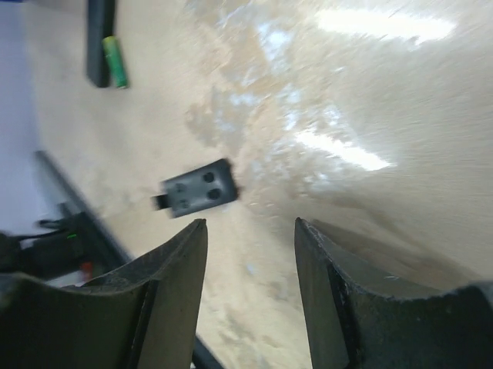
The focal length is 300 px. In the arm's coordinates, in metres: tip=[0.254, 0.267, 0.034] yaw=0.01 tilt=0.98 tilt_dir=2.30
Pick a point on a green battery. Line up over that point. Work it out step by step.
Green battery: at (110, 42)
Spot straight below the gripper: (278, 216)
Error right in the image: about -0.177 m
Error up in the image: about 0.119 m
Image right, in the arm's axes = (cos(yaw), sin(yaw)) = (cos(0.01), sin(0.01)) = (1.000, 0.010)
Image up, in the arm's axes = (-sin(yaw), cos(yaw)) = (-0.010, 1.000)
Move = error right * image right + error up * image up = -0.177 * (1.000, 0.010) + 0.119 * (-0.010, 1.000) = (-0.178, 0.117) m
New position = tip + move = (0.254, 0.267) + (-0.178, 0.117) = (0.076, 0.384) m
Distance to move = sqrt((-0.178)^2 + 0.117^2) = 0.213 m
Lined up already (within 0.02 m)? 0.213 >= 0.02, so no
